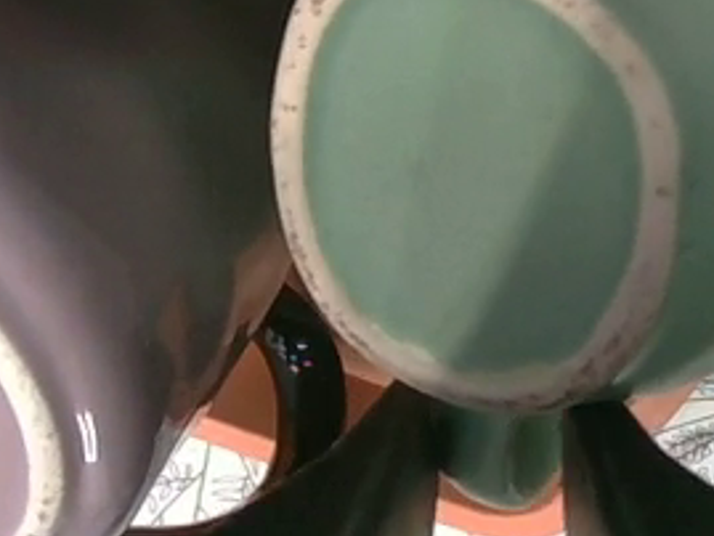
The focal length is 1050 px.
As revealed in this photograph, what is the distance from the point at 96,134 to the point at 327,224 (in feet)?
0.08

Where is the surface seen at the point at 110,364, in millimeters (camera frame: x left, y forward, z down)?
(23, 104, 9)

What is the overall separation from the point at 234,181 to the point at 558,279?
4.0cm

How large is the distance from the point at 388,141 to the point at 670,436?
5.92 inches

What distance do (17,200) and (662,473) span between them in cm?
6.5

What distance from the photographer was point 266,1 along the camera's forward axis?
0.439 feet

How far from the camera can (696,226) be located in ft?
0.31

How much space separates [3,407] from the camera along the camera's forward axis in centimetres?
10.6

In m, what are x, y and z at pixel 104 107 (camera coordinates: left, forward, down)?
(0.024, 0.106, -0.016)

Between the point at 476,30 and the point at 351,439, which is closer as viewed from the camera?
the point at 476,30

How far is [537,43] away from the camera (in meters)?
0.09

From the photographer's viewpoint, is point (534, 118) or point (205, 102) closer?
point (534, 118)

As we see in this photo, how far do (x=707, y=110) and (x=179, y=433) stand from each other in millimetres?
68

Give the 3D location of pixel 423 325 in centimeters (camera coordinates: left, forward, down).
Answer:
(-0.7, 11.1, 0.6)

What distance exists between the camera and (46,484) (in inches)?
4.38

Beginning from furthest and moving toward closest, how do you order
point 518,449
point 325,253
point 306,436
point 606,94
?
point 306,436 > point 518,449 > point 325,253 > point 606,94

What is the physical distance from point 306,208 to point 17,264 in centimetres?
2.9

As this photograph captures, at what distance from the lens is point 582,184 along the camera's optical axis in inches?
3.77

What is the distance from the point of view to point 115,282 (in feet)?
0.34

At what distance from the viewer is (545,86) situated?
0.09 meters

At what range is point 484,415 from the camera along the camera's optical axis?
5.24 inches

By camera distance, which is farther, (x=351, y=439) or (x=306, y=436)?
(x=306, y=436)

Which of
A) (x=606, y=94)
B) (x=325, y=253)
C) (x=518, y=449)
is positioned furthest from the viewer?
(x=518, y=449)
